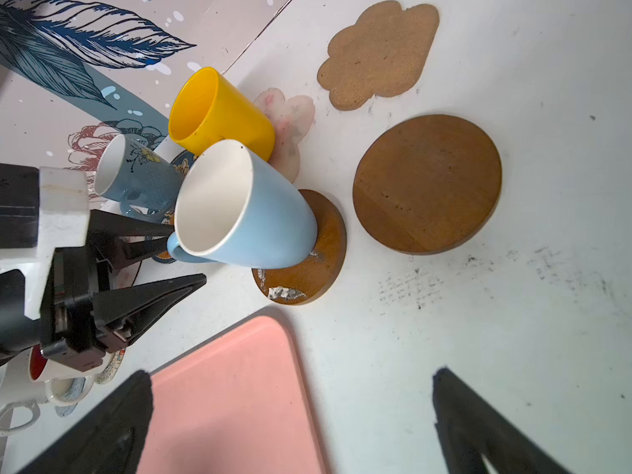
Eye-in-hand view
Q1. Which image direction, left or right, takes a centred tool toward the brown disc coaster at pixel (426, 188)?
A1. right

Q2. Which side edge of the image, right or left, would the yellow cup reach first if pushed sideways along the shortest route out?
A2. left

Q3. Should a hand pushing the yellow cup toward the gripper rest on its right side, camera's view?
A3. no

